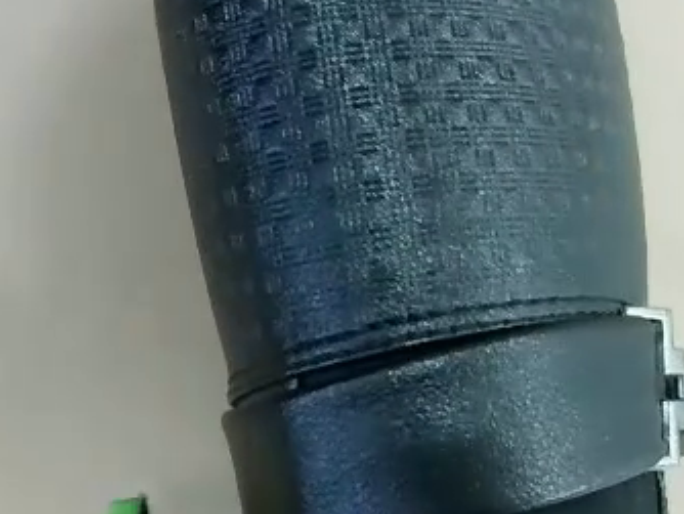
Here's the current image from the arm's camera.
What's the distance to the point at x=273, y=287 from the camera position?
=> Approx. 0.095 metres.
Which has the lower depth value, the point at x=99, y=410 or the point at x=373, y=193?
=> The point at x=373, y=193.
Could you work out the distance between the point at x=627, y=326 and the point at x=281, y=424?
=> Approx. 0.050 metres.
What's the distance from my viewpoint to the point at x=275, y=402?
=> Approx. 0.092 metres.
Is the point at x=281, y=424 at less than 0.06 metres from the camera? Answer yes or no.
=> No.
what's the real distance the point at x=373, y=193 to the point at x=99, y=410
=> Approx. 0.111 metres.
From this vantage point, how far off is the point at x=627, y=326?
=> Approx. 0.099 metres.
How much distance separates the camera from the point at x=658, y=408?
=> Approx. 0.101 metres.
